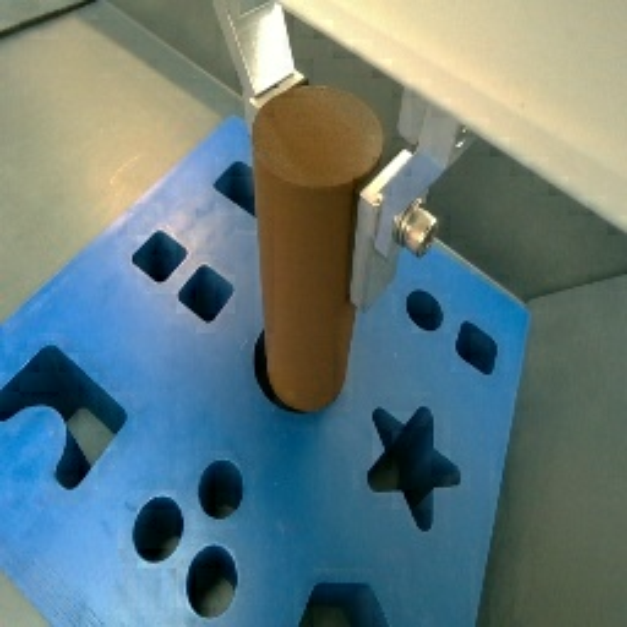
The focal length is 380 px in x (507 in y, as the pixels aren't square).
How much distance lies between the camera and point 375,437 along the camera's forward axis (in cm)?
18.3

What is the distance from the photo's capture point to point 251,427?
0.175m

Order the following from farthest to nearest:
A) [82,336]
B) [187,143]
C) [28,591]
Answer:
[187,143] → [82,336] → [28,591]

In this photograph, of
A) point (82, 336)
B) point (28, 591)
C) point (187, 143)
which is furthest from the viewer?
point (187, 143)

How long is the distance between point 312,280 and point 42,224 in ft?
0.809

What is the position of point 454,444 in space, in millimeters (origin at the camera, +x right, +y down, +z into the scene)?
(73, 48, 187)

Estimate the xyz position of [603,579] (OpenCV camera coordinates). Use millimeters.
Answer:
(129, 87, 165)

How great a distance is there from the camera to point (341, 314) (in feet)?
0.453

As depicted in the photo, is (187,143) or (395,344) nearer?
(395,344)

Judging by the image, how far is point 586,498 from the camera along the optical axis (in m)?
0.189

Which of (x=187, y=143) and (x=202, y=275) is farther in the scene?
(x=187, y=143)

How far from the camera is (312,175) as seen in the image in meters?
0.103

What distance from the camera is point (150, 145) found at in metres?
0.328

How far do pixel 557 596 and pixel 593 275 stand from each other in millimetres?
186

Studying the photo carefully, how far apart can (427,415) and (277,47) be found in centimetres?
14.5

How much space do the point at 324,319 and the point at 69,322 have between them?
0.430 ft

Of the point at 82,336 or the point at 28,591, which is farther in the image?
the point at 82,336

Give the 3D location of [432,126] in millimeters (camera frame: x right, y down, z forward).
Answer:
(33, -37, 99)

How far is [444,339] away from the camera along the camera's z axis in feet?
0.712

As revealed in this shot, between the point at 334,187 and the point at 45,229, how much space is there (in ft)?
0.848

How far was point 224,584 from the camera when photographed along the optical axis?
0.174 m

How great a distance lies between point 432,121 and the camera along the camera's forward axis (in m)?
0.099

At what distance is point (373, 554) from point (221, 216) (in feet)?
0.532
